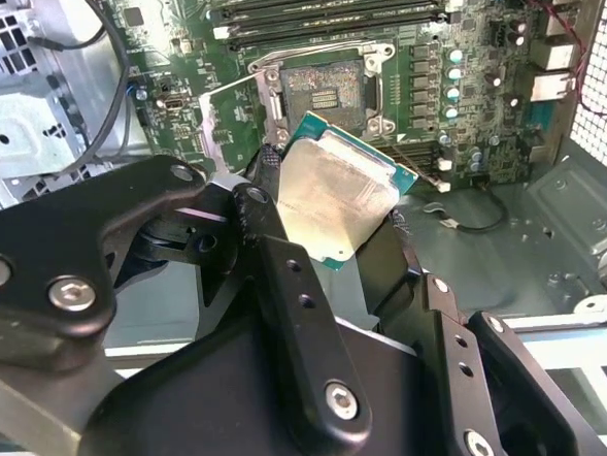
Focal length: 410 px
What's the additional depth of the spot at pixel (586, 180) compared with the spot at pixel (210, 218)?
About 151 mm further away.

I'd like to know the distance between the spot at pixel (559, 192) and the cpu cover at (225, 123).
Roughly 238 mm in a straight line.

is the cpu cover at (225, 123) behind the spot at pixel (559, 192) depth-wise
yes

